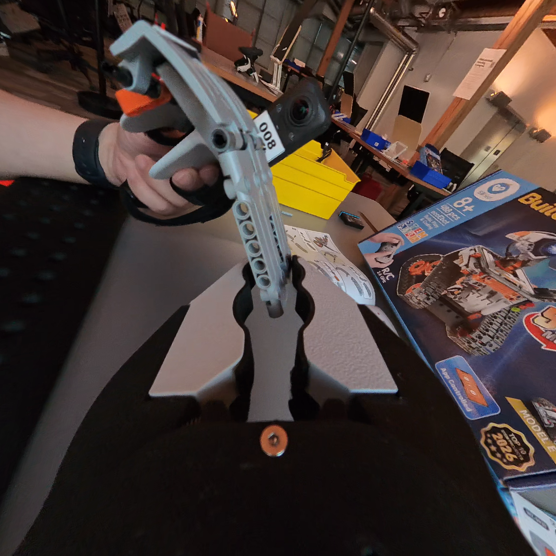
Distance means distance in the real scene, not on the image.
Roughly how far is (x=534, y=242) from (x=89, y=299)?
44.3 centimetres

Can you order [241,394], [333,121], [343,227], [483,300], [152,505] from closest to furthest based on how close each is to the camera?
1. [152,505]
2. [241,394]
3. [483,300]
4. [343,227]
5. [333,121]

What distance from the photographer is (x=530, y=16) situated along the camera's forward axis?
2.228 m

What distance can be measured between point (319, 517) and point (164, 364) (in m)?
0.054

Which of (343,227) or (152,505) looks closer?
(152,505)

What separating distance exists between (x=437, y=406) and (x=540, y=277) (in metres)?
0.288

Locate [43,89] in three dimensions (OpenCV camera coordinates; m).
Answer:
(-2.039, -1.632, 2.024)

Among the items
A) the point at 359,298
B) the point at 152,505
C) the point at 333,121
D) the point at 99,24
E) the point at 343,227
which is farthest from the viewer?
the point at 333,121

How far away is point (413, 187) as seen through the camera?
9.061ft

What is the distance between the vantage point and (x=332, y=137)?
317.9 cm

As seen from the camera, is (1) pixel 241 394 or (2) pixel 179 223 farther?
(2) pixel 179 223

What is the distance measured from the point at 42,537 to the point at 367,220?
27.15 inches

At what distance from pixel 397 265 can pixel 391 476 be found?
33.0 cm

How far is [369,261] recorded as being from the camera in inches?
14.45

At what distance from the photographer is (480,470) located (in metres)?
0.049

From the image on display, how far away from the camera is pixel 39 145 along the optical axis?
218 millimetres

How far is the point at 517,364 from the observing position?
0.209m

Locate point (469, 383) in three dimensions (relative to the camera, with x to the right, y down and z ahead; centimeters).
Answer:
(18.0, 9.9, 21.9)

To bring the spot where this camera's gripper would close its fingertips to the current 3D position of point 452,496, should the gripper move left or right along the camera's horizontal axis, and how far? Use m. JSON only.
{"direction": "right", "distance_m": 0.033}

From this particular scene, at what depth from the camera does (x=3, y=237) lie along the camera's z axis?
17.8 cm

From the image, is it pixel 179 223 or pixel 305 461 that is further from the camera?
pixel 179 223

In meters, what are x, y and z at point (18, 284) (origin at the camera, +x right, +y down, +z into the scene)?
(-0.176, 0.004, 0.158)

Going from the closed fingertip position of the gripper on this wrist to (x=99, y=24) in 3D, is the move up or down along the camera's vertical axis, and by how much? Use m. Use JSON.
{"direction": "up", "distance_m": 1.966}

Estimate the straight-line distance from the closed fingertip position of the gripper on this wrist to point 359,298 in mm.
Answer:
218

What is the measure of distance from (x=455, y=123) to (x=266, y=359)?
389.1cm

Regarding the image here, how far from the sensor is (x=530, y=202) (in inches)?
11.31

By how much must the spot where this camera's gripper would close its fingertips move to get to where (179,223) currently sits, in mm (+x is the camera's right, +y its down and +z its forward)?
(-90, -38, 64)
